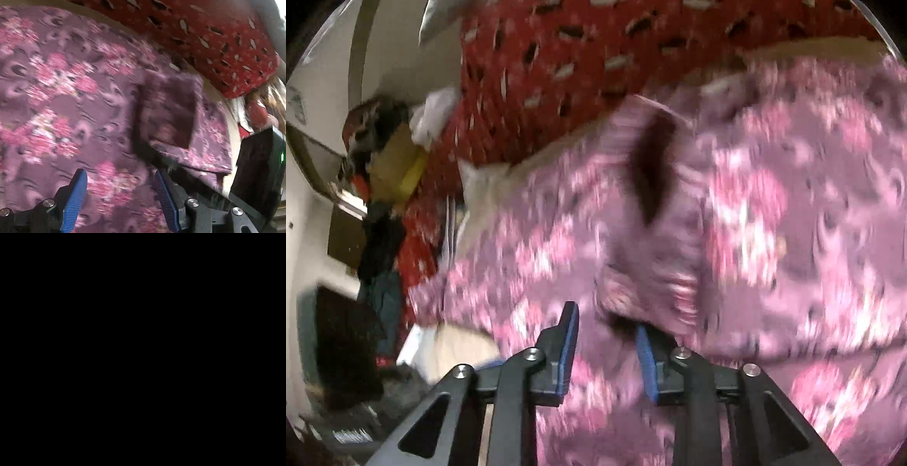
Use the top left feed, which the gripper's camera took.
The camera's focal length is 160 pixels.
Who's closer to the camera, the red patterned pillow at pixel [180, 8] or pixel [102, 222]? pixel [102, 222]
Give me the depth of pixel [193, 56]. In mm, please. 385
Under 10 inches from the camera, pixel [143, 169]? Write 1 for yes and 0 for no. 1
